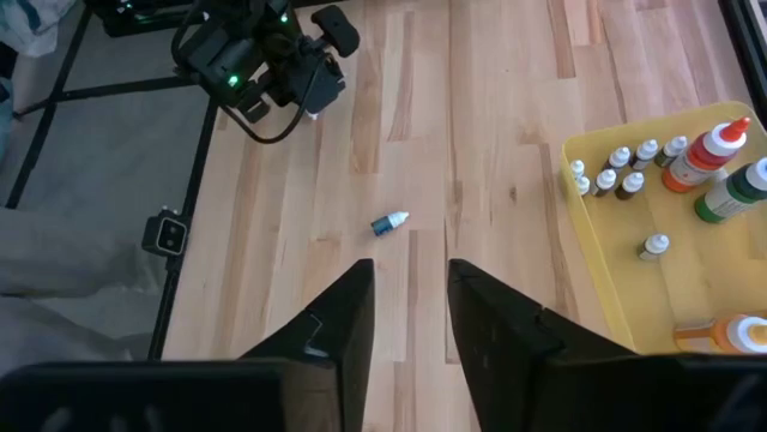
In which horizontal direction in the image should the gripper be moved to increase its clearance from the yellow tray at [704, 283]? left
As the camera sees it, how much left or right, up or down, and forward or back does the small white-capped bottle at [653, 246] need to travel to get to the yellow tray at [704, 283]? right: 2.3in; down: 1.6in; forward: 0.3in
